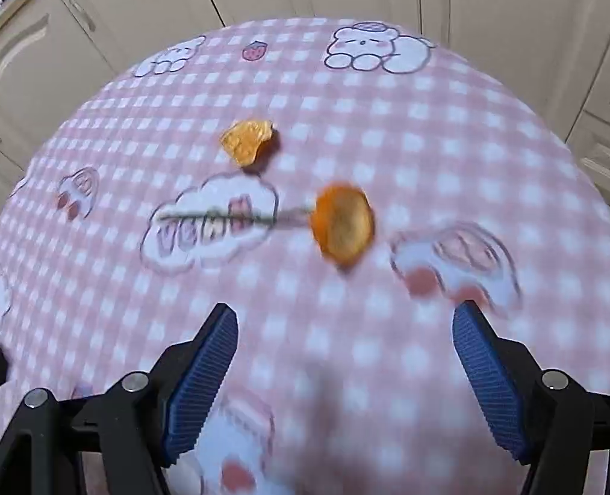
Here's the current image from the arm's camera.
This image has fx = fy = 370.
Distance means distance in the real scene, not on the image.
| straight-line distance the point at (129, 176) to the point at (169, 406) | 23.1 cm. |
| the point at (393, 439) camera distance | 15.3 cm. |
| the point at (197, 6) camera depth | 106.0 cm. |
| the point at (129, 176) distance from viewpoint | 26.0 cm. |
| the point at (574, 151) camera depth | 69.9 cm. |
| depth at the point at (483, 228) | 17.5 cm. |
